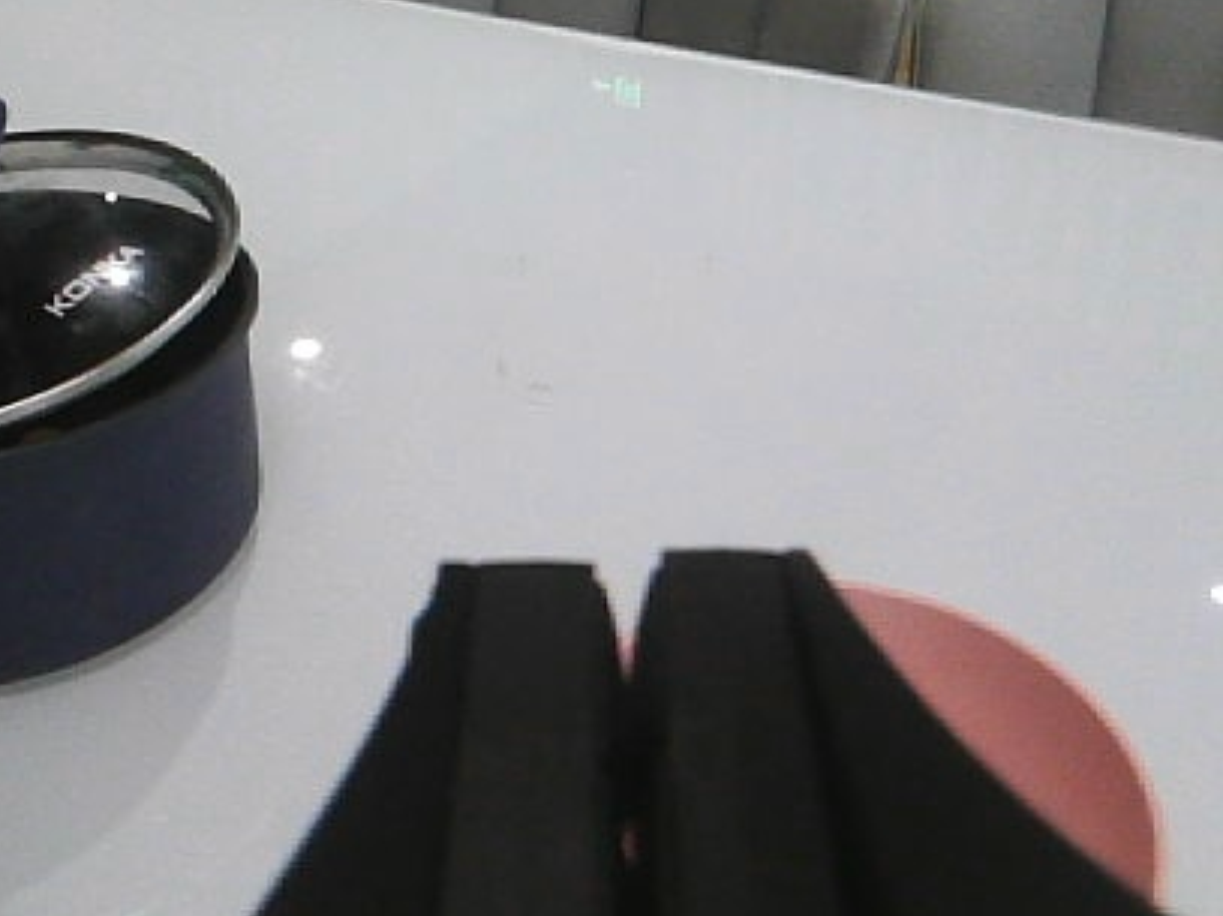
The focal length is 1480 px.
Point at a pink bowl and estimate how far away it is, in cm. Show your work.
Position in the image: (1023, 734)
Endpoints: (899, 592), (1165, 858)
Span in the image = √((1165 - 899)² + (858 - 592)²) = 376 px
Physical span ≈ 8.8 cm
Distance = focal length × physical span / span in the image = 1480 × 8.8 / 376 = 34.6 cm
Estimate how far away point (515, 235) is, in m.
0.707
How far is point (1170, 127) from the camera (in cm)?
109.1
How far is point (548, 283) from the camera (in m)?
0.664
